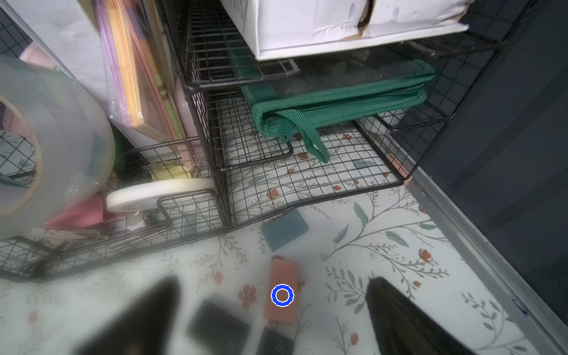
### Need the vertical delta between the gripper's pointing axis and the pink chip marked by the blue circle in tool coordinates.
7.0 centimetres down.

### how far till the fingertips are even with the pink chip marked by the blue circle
Roughly 4.3 centimetres.

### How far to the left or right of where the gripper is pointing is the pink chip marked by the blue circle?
0.5 centimetres right.

